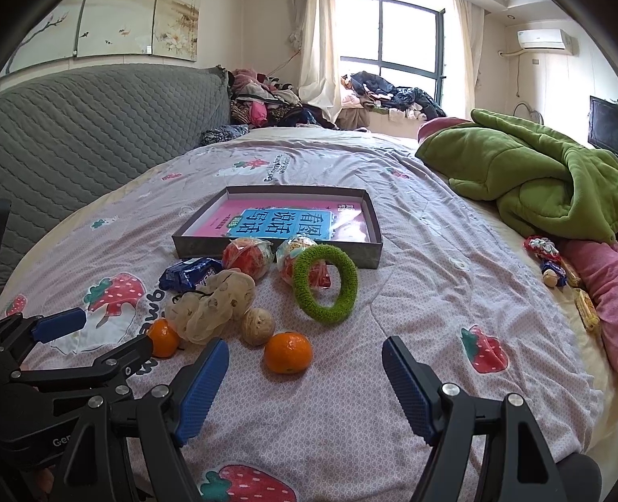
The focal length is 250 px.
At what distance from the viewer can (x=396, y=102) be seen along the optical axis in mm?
2411

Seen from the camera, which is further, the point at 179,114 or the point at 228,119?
the point at 228,119

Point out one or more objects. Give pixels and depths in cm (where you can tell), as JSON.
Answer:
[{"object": "cream scrunchie", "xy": [209, 305], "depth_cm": 17.8}, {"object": "blue packet", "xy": [188, 272], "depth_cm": 25.4}, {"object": "shallow grey box", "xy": [213, 244], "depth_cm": 32.4}, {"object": "walnut", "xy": [257, 327], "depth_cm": 20.6}, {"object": "green blanket", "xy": [550, 182]}, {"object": "green fuzzy ring", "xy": [325, 289]}]

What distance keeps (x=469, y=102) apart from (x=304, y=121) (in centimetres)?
193.5

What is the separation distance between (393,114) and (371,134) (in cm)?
137.7

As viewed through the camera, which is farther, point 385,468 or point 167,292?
point 167,292

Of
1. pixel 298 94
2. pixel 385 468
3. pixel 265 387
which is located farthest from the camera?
pixel 298 94

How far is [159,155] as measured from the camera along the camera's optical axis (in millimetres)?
952

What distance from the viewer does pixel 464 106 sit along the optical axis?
2.010 m

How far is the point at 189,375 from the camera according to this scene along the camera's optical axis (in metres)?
0.077

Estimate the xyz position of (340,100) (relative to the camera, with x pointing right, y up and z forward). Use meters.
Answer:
(0.337, 1.638, 2.289)

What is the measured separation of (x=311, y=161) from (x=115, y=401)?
0.780 metres

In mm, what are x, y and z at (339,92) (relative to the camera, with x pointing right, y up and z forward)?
(330, 1730, 2262)

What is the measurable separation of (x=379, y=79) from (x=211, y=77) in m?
2.269

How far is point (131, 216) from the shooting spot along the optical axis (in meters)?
0.461

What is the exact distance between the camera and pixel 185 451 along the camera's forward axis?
12.0 cm

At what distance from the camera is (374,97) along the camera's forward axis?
8.082ft

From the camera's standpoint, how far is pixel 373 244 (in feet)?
0.995
